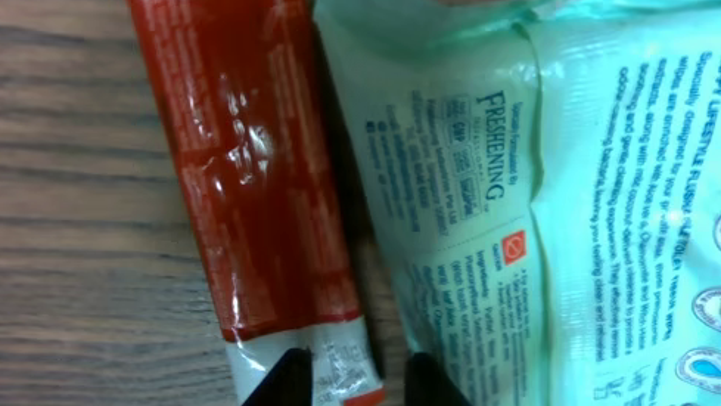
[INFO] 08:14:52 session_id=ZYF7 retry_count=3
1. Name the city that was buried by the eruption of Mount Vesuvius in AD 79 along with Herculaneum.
Pompeii was buried along with Herculaneum.
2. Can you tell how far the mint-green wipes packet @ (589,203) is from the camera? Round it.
Roughly 3 inches.
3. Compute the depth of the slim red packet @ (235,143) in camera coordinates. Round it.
Roughly 3 inches.
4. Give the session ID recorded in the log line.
The session ID is ZYF7.
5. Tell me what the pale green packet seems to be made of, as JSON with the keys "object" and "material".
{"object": "pale green packet", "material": "flexible plastic film"}
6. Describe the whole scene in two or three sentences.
A narrow, shiny red packet with a pale end lies on a brown wood-grain surface, next to a larger pale green packet covered in printed text. The green packet carries the word "Freshening" and mentions flushable wipes. Two dark gripper tips poke in at the bottom edge.
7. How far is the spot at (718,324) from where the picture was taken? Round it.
Roughly 4 inches.
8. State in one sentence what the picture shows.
The picture shows a slim red packet and a pale green wipes packet side by side on a wood-grain surface, with dark gripper tips at the bottom.
